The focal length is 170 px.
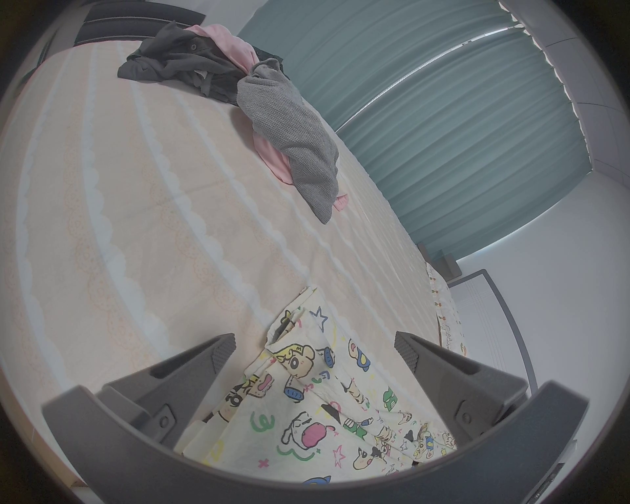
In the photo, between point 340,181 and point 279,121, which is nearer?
point 279,121

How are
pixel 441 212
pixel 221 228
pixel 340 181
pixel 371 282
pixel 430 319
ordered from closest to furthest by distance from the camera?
pixel 221 228
pixel 371 282
pixel 340 181
pixel 430 319
pixel 441 212

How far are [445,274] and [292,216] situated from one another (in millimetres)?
1640

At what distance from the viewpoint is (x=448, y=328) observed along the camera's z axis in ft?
2.070

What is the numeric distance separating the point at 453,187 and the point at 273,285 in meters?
1.637

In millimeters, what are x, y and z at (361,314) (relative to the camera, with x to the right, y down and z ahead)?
(75, 100, 259)

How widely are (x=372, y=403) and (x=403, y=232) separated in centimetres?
102.8

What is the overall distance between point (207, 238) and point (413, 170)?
153.2 centimetres

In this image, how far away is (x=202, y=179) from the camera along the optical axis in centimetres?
16.1

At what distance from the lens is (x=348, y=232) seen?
362 mm

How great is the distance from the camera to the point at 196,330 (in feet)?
0.333

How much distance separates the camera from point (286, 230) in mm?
225

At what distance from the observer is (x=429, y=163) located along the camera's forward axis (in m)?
1.106

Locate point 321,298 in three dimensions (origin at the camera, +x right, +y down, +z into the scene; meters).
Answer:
(0.008, 0.052, 0.189)

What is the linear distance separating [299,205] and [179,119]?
0.230m

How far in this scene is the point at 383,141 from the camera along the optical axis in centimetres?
115.6

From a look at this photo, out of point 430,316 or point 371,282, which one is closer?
point 371,282

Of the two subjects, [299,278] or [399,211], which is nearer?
[299,278]

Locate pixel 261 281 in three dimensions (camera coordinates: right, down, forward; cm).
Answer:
(-5.2, 2.8, 16.2)

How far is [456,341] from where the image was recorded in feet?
1.827

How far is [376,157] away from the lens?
1242 millimetres

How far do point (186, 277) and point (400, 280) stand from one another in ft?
1.750

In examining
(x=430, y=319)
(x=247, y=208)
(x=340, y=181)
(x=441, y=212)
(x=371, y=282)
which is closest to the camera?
(x=247, y=208)
